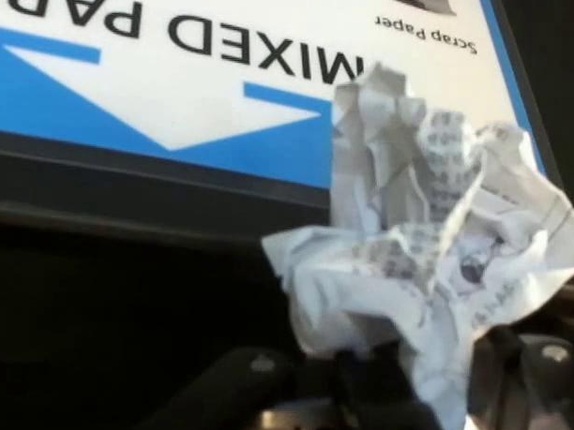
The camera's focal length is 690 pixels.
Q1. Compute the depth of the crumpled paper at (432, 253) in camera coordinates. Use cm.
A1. Approximately 13.4 centimeters.

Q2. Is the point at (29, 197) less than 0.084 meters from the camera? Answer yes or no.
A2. no

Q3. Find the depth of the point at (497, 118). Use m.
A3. It's roughly 0.265 meters from the lens.

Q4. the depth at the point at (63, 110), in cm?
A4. It's 19.9 centimeters away.

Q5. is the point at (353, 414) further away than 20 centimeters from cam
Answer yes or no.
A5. no

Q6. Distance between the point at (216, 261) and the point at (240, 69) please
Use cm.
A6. It's about 7.1 centimeters.

